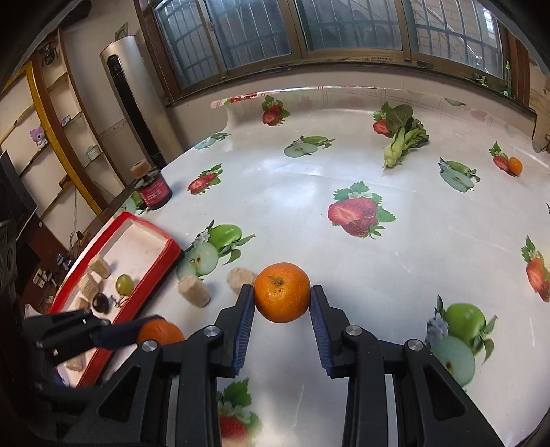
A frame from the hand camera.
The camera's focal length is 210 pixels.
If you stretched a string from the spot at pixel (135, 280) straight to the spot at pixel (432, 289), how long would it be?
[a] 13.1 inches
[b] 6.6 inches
a
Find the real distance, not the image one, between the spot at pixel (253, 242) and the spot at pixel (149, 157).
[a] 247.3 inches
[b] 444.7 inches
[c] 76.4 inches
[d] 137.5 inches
c
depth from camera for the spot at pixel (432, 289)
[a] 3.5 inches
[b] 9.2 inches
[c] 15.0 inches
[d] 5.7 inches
d
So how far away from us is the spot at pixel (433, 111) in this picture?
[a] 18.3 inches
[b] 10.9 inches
b
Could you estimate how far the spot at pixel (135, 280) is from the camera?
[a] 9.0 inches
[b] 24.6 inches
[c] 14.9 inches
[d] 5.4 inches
a
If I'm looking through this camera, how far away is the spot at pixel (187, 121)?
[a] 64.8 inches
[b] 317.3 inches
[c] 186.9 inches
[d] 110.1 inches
a
